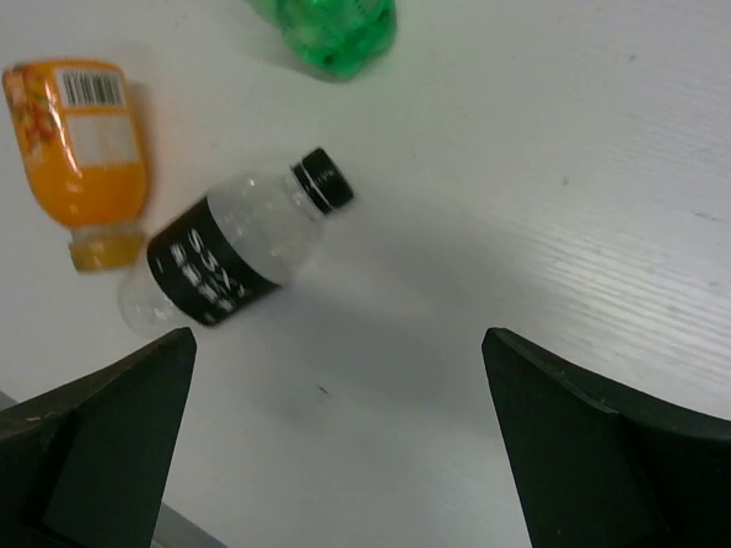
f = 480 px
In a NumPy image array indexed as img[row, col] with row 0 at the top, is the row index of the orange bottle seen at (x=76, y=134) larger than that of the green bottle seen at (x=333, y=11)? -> Yes
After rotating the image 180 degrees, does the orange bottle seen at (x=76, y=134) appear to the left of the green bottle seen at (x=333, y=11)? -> No
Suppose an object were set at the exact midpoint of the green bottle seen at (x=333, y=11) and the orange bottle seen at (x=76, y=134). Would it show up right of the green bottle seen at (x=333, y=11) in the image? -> No
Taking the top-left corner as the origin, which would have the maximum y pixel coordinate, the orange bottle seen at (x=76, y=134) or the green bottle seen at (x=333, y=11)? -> The orange bottle
